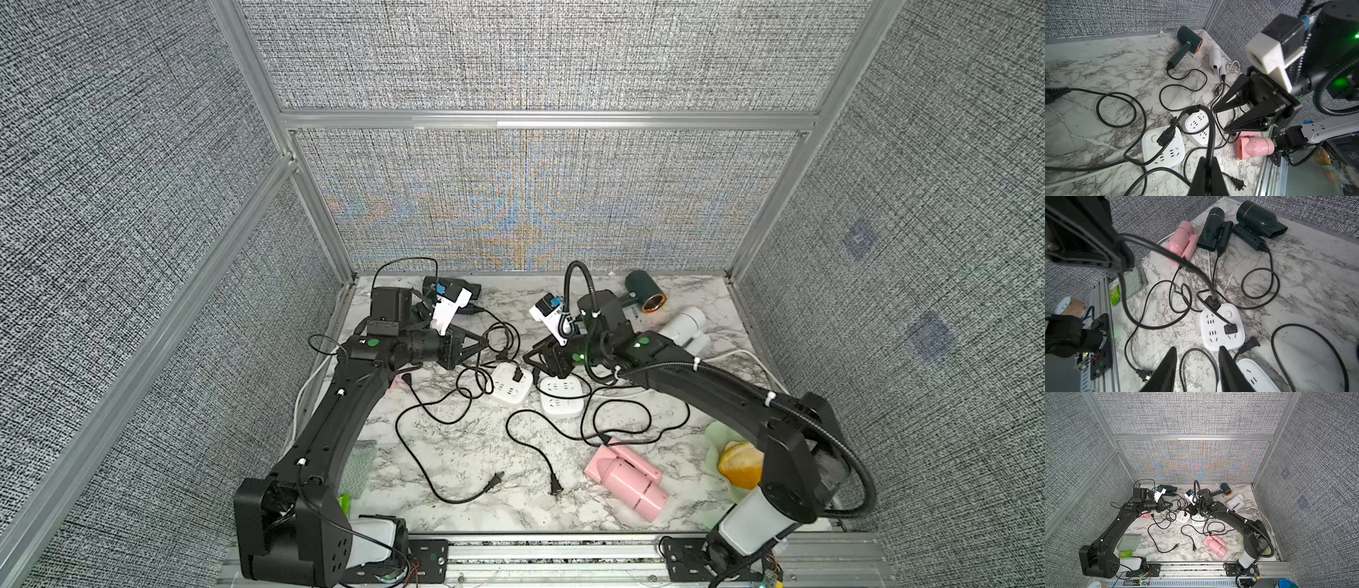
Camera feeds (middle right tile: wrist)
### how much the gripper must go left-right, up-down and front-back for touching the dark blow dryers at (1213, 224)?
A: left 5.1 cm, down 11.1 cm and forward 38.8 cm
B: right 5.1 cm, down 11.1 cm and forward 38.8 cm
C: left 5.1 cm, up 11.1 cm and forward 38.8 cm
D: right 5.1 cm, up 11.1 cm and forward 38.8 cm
D: right 5.1 cm, up 11.1 cm and forward 38.8 cm

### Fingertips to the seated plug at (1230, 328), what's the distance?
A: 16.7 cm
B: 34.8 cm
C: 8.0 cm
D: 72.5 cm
A: 16.7 cm

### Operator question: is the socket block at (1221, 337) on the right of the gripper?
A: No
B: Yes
B: Yes

